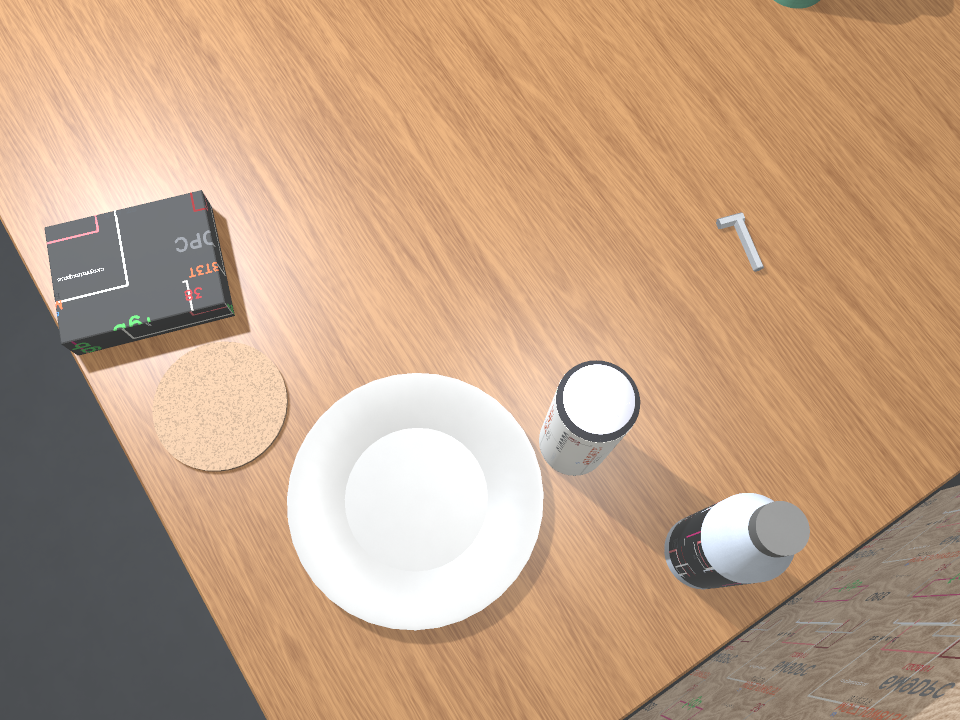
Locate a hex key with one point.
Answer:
[743, 236]

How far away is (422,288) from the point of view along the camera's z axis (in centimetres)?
68.2

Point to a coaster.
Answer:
(220, 406)

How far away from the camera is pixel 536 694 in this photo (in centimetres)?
59.2

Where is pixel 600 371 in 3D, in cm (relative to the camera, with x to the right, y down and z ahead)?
(7.6, 0.7, 52.4)

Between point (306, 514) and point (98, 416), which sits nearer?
point (306, 514)

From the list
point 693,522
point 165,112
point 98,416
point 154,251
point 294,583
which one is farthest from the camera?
point 98,416

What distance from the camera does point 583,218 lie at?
0.704 meters

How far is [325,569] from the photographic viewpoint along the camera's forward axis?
1.974 ft

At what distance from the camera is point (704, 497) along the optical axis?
0.635 meters

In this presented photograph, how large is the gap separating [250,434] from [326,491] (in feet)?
0.250

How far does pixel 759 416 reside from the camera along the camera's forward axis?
25.79 inches

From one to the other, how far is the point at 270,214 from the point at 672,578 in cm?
43.5

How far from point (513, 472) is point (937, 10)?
1.938 ft

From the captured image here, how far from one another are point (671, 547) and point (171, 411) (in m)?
0.391

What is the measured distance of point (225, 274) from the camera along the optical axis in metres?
0.678

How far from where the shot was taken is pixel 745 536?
48.0 cm

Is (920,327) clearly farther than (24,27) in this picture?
No

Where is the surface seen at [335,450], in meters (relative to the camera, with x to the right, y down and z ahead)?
(-0.109, 0.069, 0.631)
